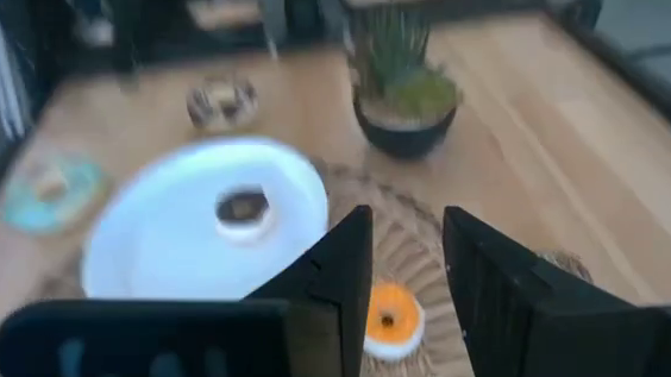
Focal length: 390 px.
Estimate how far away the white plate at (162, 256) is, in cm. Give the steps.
Actual size ≈ 19.2 cm
Opposite edges: (99, 219), (326, 219)
Size in pixels = 326 − 99 = 227 px
Depth = focal length × actual size ÷ size in pixels = 390 × 19.2 ÷ 227 = 33.0 cm
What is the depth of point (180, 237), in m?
0.330
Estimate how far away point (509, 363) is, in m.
0.068
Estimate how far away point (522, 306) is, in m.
0.063
